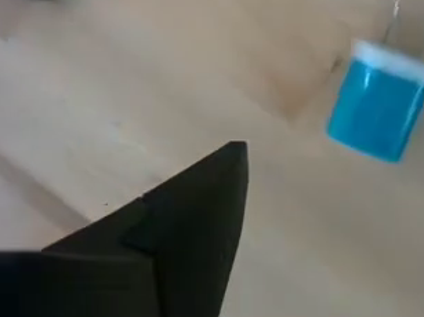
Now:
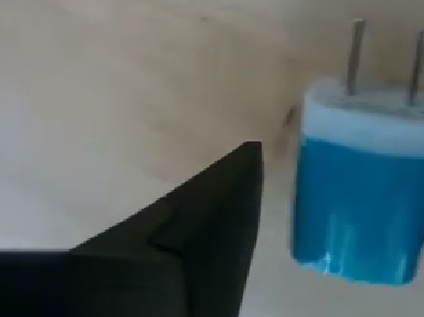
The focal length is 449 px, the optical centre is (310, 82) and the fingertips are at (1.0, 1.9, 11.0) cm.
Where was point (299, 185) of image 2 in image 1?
[340, 94]
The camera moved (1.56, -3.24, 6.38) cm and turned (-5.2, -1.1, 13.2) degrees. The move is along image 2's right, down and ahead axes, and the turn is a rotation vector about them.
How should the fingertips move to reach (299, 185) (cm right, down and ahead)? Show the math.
Match in image 1: (340, 94)
Lens distortion: small
With the camera's turn undone = (340, 94) rotated by (5.2, 1.1, -13.2) degrees = (346, 45)
Parallax in y = 45 - 185 = -140 px
Pixels from centre = 45 - 82 = -37 px
Depth = (focal length · move down - pixels from centre · move ahead) / parallax = (449 · (-3.24) - (-37) · 6.38) / (-140) = (-1454.76 - (-236.06)) / (-140) = -1218.7 / (-140) = 8.7 cm
Right of the camera = (x - centre x) · depth / focal length = (299 - 310) · 8.7 / 449 = -0.2 cm
Down from the camera = (y - centre y) · depth / focal length = (185 - 82) · 8.7 / 449 = 2.0 cm
Offset = (right, down, depth) - fingertips = (-0.2, 2.0, 8.7) - (1.0, 1.9, 11.0) = (-1.2, 0.1, -2.3) cm
Between the fingers? yes
